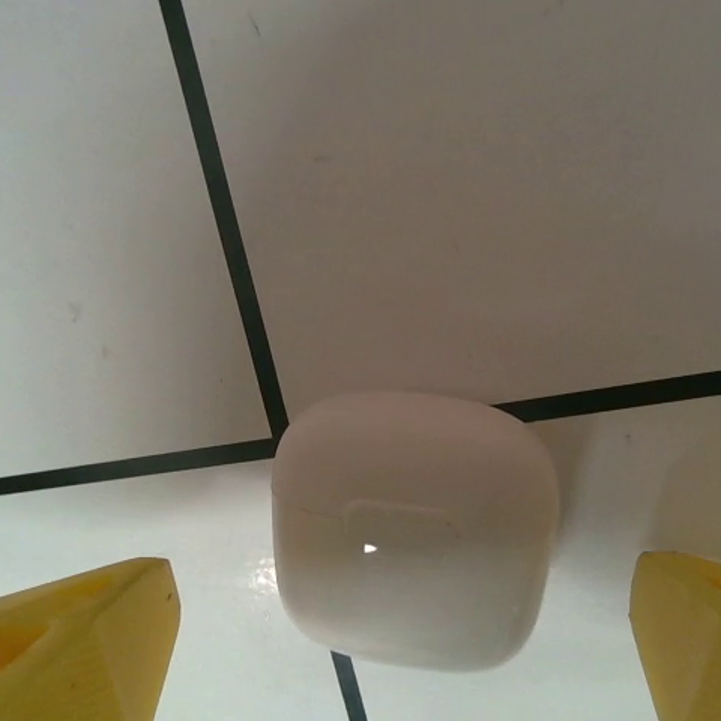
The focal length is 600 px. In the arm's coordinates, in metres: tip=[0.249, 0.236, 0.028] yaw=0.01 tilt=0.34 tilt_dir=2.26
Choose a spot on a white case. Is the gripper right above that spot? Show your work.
White case: pixel (416, 526)
Spot straight below the gripper: (403, 585)
Offset right in the picture ≈ 0.003 m
Offset up in the picture ≈ 0.010 m
Picture right, in the arm's axes = (cos(yaw), sin(yaw)) = (cos(0.01), sin(0.01)) = (1.000, 0.010)
Picture up, in the arm's axes = (-sin(yaw), cos(yaw)) = (-0.010, 1.000)
Move = offset right × picture right + offset up × picture up = 0.003 × (1.000, 0.010) + 0.010 × (-0.010, 1.000) = (0.003, 0.010) m
New position = tip + move = (0.249, 0.236) + (0.003, 0.010) = (0.252, 0.246) m
Distance to move = √(0.003² + 0.010²) = 0.010 m
Lined up (within 0.02 m)? 0.010 < 0.02, so yes
